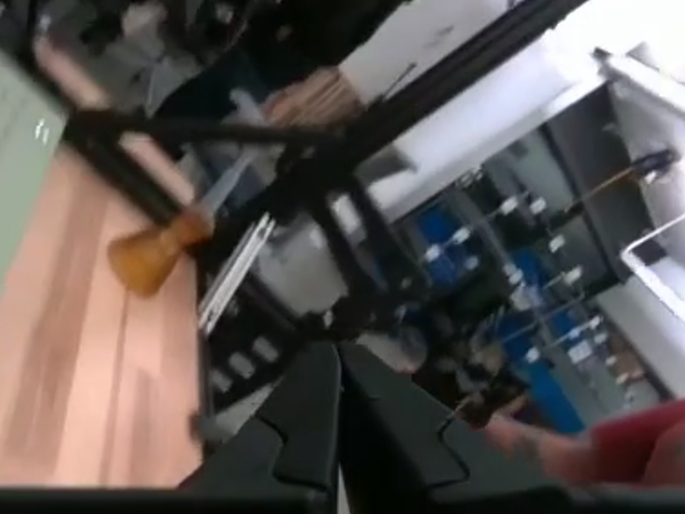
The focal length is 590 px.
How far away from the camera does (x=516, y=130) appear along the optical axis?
132.75 inches

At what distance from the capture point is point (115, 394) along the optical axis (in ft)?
1.438

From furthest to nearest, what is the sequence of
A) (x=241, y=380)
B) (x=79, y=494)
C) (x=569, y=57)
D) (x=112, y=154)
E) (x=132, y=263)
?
(x=569, y=57)
(x=241, y=380)
(x=112, y=154)
(x=132, y=263)
(x=79, y=494)

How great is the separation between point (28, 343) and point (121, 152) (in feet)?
1.177

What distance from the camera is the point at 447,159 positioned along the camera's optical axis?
340.2 centimetres

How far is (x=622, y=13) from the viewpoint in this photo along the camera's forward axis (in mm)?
2997

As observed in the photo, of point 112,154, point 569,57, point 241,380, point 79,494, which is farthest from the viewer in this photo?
point 569,57

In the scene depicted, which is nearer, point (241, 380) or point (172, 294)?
point (172, 294)

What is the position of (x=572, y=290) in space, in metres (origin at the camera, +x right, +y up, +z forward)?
(1.405, -0.210, 3.773)

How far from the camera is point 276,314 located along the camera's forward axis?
80.2 centimetres

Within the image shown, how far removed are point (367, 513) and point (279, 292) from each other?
0.760 meters

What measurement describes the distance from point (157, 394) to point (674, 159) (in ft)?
12.420

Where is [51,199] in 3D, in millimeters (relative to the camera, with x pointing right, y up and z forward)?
(-264, 52, 512)

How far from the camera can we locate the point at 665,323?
12.337ft

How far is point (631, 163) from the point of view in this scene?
3.588 meters

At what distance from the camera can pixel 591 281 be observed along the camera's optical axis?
148.67 inches

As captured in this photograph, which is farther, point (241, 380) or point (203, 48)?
point (241, 380)

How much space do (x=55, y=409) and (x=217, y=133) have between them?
40.5 cm

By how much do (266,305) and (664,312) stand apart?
361.3cm

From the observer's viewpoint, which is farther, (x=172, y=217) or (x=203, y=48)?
(x=172, y=217)

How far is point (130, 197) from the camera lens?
64.5cm

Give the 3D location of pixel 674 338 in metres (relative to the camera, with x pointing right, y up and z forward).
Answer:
(2.002, -0.494, 3.756)

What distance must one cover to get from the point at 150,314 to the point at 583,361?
3754 millimetres
